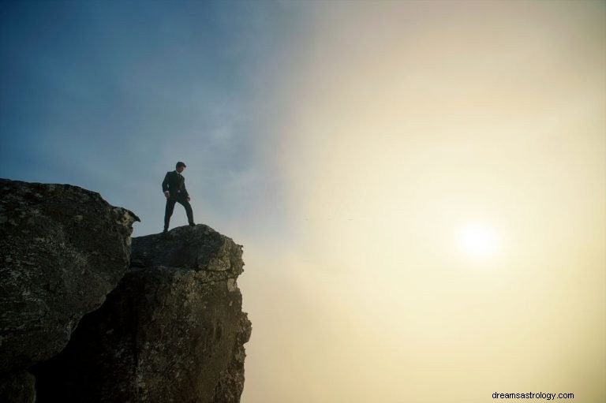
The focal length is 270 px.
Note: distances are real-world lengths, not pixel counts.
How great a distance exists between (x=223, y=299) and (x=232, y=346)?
7.51ft

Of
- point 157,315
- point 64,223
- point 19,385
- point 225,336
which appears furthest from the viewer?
point 225,336

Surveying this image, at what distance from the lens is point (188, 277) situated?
37.4 feet

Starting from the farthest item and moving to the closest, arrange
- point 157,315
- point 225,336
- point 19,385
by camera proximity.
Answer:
point 225,336, point 157,315, point 19,385

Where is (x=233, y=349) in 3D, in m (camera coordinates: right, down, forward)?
(-3.37, 7.17, 13.21)

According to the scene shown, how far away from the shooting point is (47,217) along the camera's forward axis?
25.5 feet

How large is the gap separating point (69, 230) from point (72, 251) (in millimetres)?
656

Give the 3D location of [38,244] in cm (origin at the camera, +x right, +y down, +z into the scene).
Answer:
(-705, 116, 729)

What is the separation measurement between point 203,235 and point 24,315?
297 inches

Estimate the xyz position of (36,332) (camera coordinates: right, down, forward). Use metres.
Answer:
(-6.63, 3.26, 6.80)

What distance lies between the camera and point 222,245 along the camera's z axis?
44.1 ft

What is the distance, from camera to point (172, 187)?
51.5ft

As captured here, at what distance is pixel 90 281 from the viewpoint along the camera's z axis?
27.1 ft

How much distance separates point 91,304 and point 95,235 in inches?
82.7

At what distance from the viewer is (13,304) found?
6449mm

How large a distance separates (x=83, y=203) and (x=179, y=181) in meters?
7.16

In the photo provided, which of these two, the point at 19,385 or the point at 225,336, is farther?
the point at 225,336

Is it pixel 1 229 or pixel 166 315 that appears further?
pixel 166 315

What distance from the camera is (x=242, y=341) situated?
1387 cm

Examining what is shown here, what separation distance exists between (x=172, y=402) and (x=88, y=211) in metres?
7.20

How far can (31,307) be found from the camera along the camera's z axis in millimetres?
6754

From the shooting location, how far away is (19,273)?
22.1 ft

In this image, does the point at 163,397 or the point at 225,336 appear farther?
the point at 225,336
